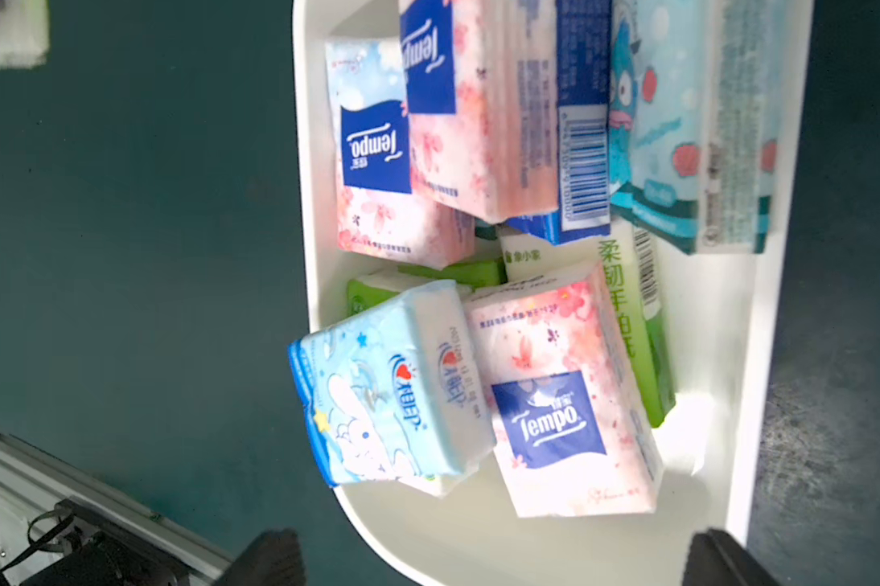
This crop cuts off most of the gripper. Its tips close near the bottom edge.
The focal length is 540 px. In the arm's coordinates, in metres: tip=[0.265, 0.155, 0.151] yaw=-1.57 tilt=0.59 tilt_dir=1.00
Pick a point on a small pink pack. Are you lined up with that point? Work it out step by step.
Small pink pack: pixel (579, 458)
Spot straight below the gripper: (652, 367)
Gap right in the picture ~ -0.015 m
Gap up in the picture ~ -0.021 m
Picture right, in the arm's axes = (cos(yaw), sin(yaw)) = (cos(-1.57), sin(-1.57)) = (0.001, -1.000)
Picture up, in the arm's axes = (-sin(yaw), cos(yaw)) = (1.000, 0.001)
Move = gap right * picture right + gap up * picture up = -0.015 * (0.001, -1.000) + (-0.021) * (1.000, 0.001) = (-0.021, 0.015) m
New position = tip + move = (0.265, 0.155) + (-0.021, 0.015) = (0.244, 0.170) m
Length of the move = sqrt((-0.021)**2 + 0.015**2) = 0.026 m
Lined up (within 0.02 m)? 0.026 >= 0.02, so no
